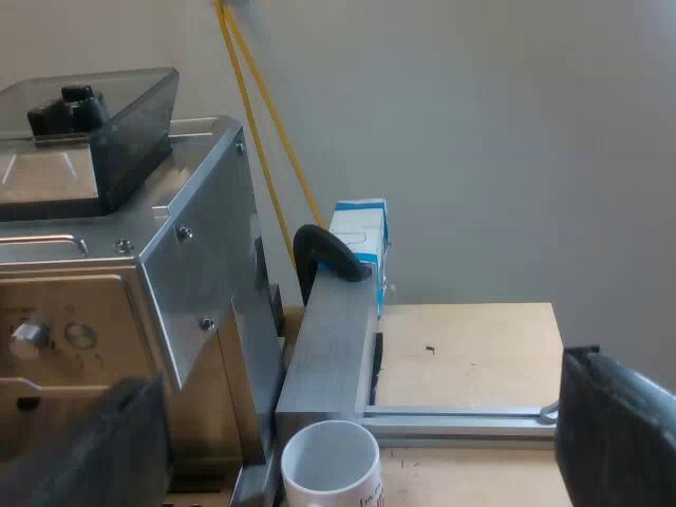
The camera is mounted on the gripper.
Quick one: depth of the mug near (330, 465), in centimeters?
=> Close to 56.3 centimeters.
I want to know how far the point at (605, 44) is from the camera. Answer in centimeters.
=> I'd estimate 102.4 centimeters.
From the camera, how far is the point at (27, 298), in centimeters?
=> That's 38.2 centimeters.
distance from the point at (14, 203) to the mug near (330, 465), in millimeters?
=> 326 millimeters
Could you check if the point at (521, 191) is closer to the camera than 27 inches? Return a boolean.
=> False
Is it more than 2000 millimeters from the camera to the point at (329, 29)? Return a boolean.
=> False
